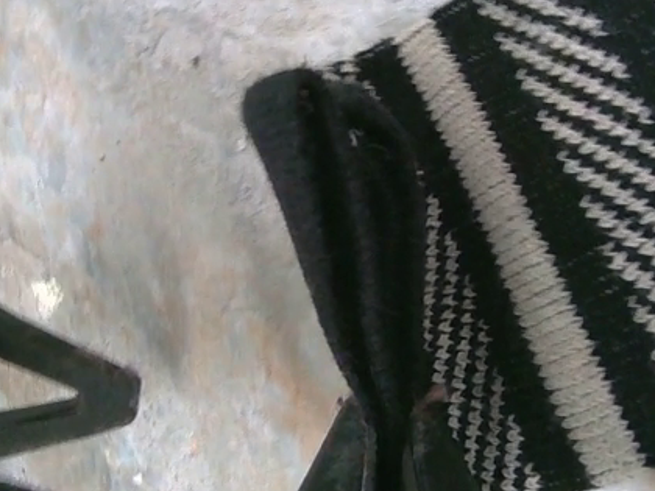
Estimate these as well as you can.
the point at (211, 184) depth value (centimeters):
17.1
the point at (211, 184) → the point at (562, 406) length (centimeters):
10.8
distance from camera to the point at (356, 200) (centimeters):
9.4
measured depth of the point at (582, 420) (centimeters):
10.3
camera-to-point at (19, 144) distance (centimeters):
25.3
the point at (259, 60) range from camera (centimeters):
15.7
the point at (562, 406) z distance from camera (centimeters):
10.5
